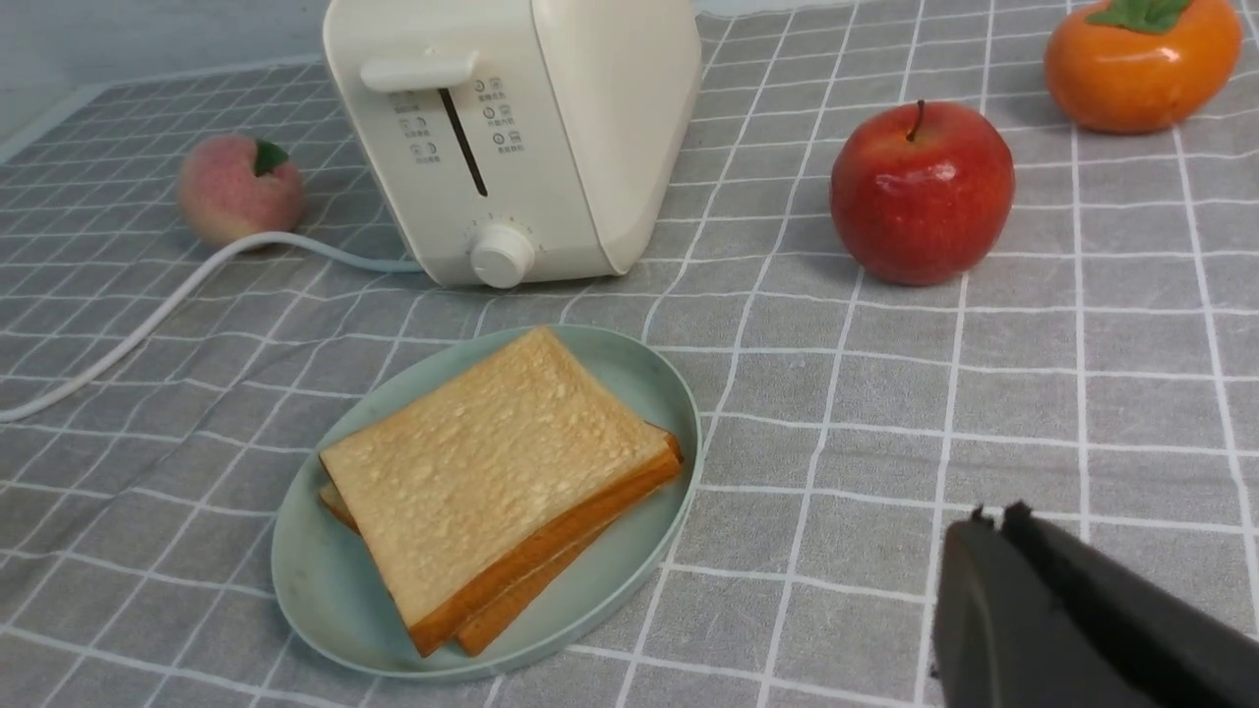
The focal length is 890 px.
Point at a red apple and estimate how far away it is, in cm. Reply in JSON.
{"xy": [925, 163], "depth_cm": 38.0}
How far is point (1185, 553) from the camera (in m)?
0.292
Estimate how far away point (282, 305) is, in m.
0.551
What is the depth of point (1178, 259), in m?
0.394
